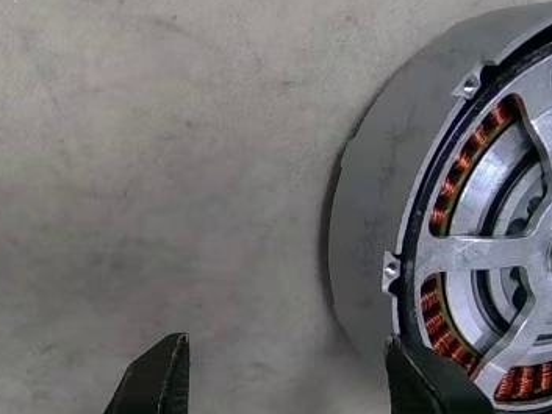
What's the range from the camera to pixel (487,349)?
about 12.7 centimeters

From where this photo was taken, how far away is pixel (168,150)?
about 11.1 centimeters

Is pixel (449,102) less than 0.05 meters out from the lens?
no

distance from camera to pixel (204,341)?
about 11.8 centimeters

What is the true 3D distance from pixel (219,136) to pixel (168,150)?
about 1.0 centimeters

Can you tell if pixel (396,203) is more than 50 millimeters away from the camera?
yes

